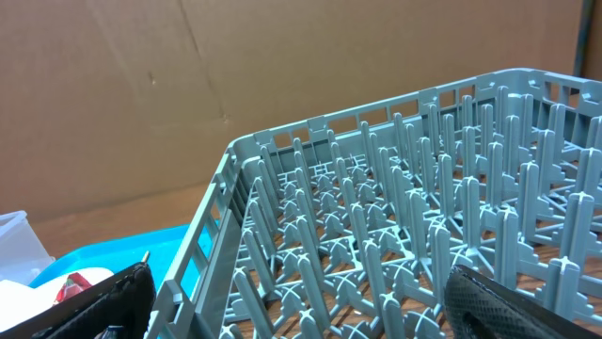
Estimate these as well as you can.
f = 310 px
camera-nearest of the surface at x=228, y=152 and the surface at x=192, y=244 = The surface at x=192, y=244
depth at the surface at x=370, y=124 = 51.7 centimeters
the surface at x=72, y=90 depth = 57.8 centimeters
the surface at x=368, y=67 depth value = 55.3 centimeters
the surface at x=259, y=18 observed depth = 52.2 centimeters
